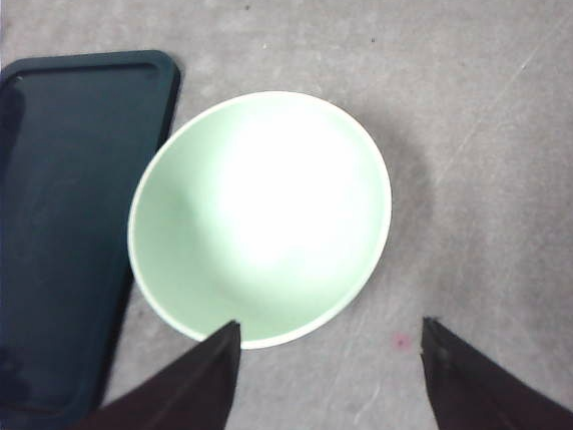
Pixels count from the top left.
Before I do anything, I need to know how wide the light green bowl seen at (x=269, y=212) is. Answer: about 5.3 in
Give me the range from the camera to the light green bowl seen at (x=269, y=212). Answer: about 11.3 in
